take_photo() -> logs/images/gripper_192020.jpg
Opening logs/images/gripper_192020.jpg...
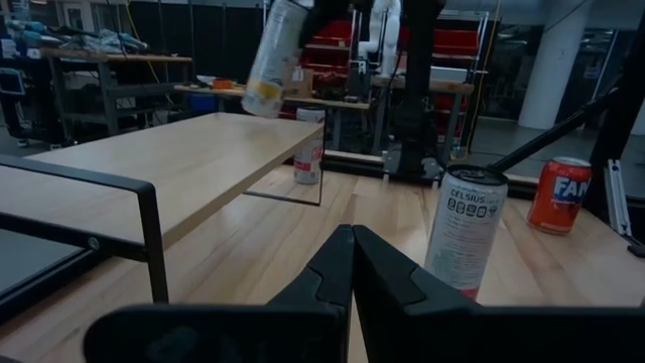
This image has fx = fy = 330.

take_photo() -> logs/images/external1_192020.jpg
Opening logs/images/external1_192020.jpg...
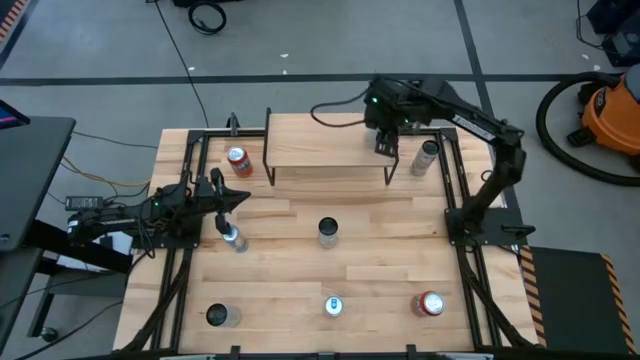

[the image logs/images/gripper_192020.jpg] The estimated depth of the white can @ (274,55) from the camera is 436 mm.
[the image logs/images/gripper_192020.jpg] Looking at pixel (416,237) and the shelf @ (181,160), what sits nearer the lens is the shelf @ (181,160).
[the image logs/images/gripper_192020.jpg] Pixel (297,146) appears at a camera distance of 422 mm.
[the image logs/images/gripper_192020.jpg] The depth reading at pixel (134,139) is 370 mm.
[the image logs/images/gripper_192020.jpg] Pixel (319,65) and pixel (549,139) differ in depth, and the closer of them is pixel (549,139).
